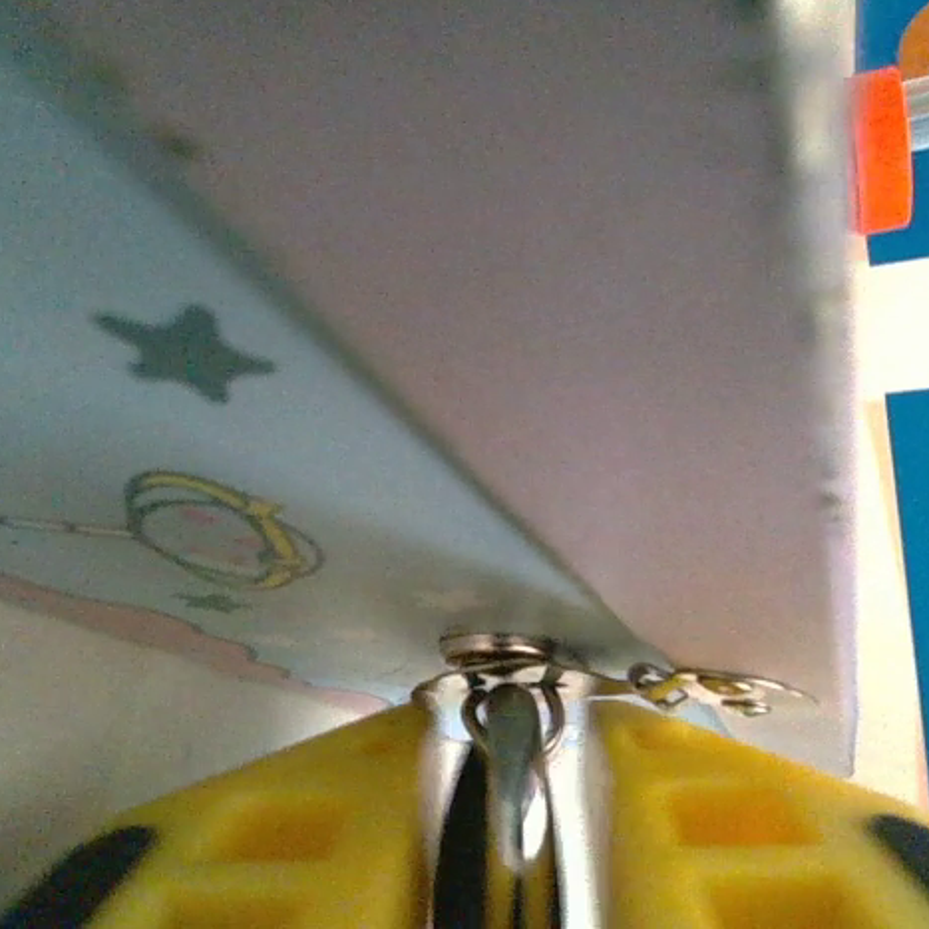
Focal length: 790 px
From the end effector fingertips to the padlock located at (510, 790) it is 2.6 cm.
